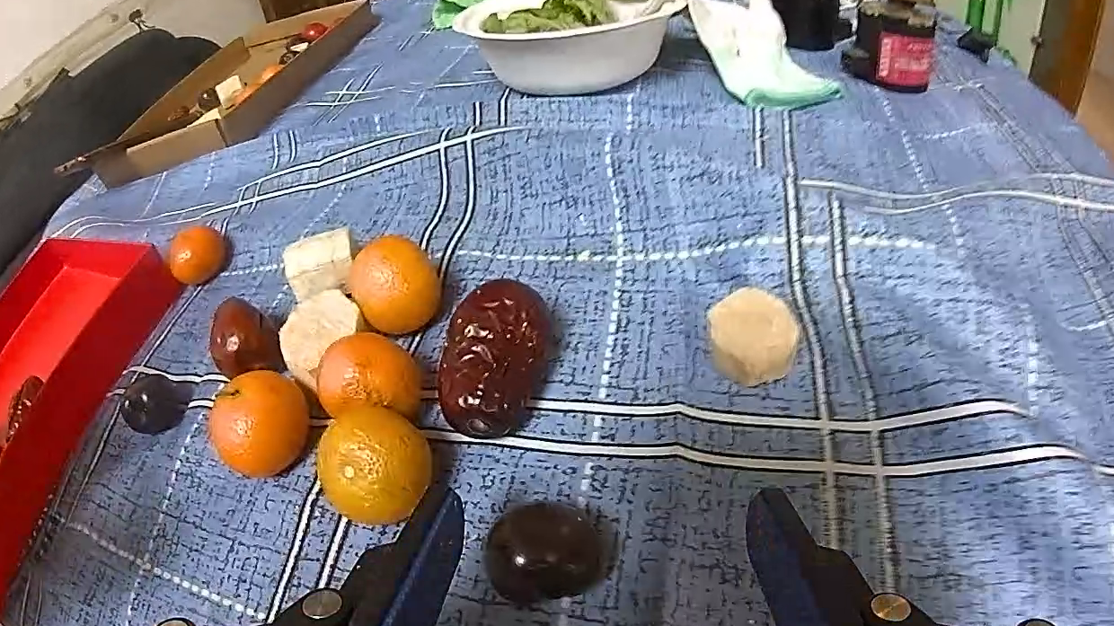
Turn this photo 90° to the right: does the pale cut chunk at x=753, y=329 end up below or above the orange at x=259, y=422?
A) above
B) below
B) below
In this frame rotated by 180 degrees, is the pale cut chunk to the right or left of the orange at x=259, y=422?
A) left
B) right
A) left
